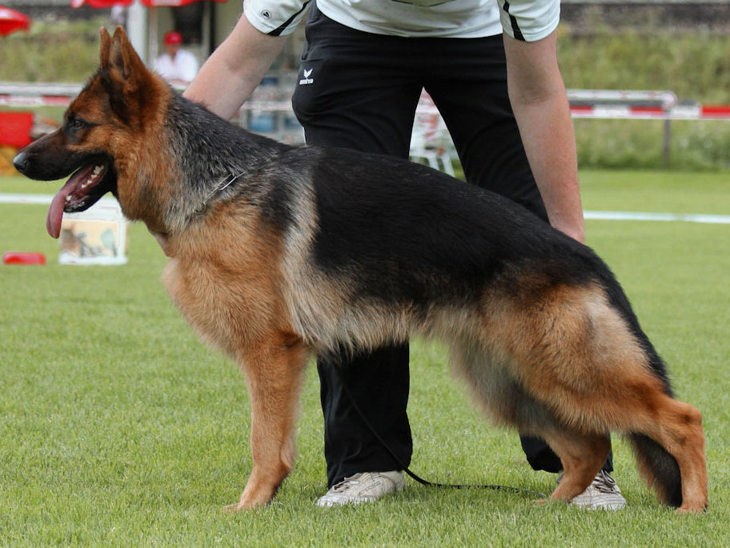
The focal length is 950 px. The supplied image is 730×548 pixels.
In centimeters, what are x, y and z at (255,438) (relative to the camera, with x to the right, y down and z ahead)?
(-38, 57, 329)

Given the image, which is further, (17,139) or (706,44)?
(706,44)

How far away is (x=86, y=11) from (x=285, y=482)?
2765cm

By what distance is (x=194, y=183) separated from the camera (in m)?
3.32

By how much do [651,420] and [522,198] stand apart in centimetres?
101

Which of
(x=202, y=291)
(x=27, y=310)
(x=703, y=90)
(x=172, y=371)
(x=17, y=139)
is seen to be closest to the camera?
(x=202, y=291)

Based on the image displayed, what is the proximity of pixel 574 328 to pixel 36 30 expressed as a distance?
1115 inches

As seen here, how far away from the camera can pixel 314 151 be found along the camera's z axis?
3457mm

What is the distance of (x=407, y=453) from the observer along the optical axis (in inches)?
148

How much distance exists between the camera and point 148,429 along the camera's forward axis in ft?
13.7

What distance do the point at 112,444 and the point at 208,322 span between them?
101cm

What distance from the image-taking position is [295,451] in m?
3.39

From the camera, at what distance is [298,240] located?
3.27m

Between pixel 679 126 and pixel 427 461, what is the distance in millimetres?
19418

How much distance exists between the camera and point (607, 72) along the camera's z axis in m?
24.7

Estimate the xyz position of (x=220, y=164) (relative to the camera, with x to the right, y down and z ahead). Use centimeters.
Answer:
(-51, -39, 337)

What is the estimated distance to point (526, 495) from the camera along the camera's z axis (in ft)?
11.7

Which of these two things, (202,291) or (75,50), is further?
(75,50)

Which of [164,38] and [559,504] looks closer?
[559,504]

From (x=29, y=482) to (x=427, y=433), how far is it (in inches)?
68.9

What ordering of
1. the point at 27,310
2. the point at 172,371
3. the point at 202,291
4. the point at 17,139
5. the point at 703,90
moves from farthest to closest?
the point at 703,90, the point at 17,139, the point at 27,310, the point at 172,371, the point at 202,291

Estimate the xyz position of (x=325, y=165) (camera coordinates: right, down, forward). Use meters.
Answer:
(-0.14, -0.39, 3.39)

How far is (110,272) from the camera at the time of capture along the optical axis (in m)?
8.42
